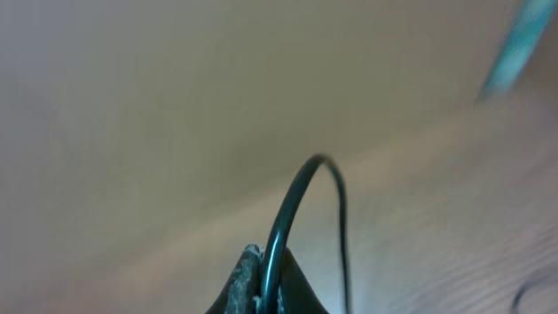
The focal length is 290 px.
What's the distance from my viewpoint to the spot at x=422, y=22? Use cm.
41.8

From where this photo was taken, how far away is the spot at x=303, y=27? Use cm.
35.4

If you stretched a string from the spot at x=163, y=94 straight to the spot at x=422, y=22, how long would it be? Use cm.
37.6

Camera distance of the spot at x=58, y=257? Use cm.
43.7

closer to camera: the spot at x=163, y=94 or the spot at x=177, y=155?
spot at x=163, y=94

